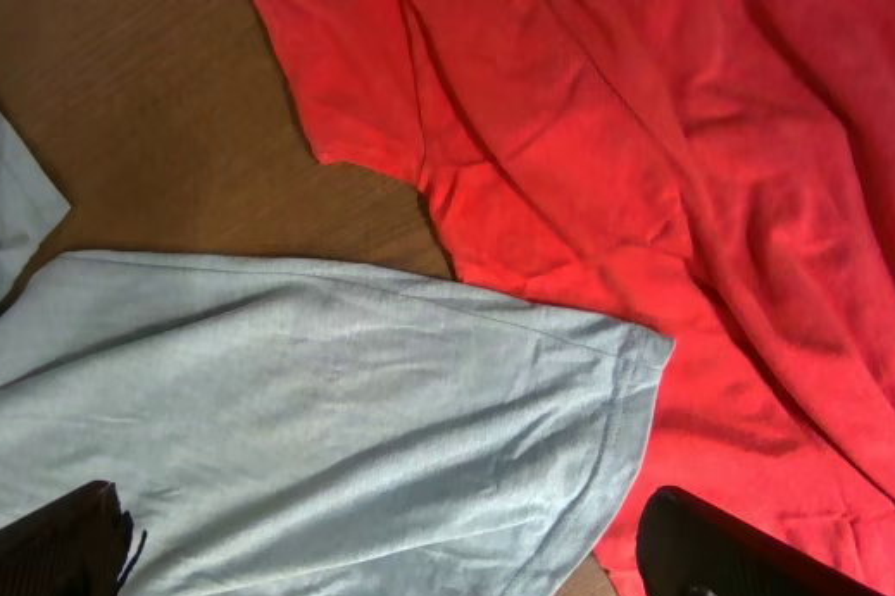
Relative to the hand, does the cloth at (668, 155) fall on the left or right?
Right
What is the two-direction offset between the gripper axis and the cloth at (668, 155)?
Right 14.6 centimetres / up 2.4 centimetres
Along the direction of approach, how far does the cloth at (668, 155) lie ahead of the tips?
22.1 centimetres
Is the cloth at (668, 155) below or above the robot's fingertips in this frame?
Above
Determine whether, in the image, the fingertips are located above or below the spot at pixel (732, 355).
Below
